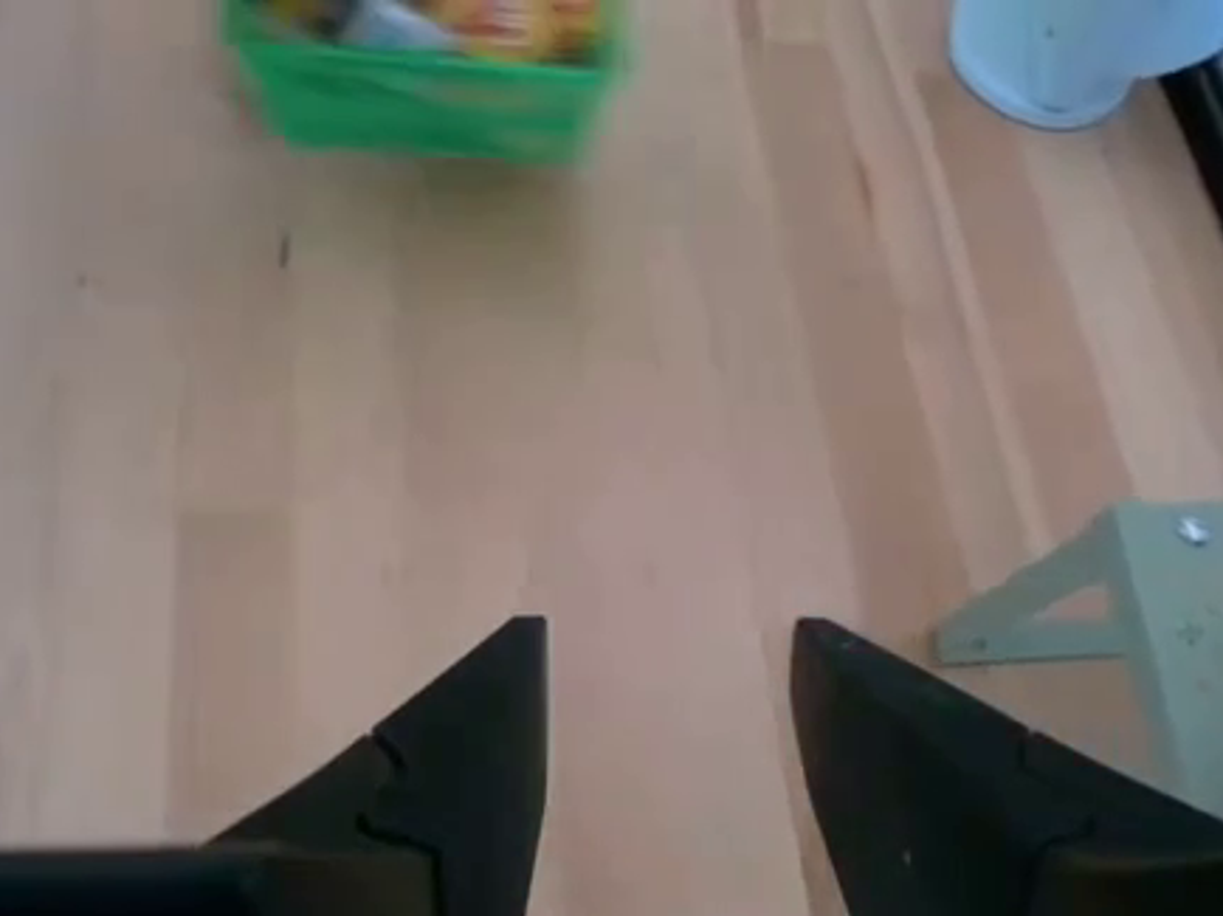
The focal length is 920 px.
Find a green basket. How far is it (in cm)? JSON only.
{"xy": [421, 102], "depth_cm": 39.4}
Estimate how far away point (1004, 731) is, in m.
0.077
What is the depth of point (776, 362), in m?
0.426
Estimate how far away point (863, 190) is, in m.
0.466
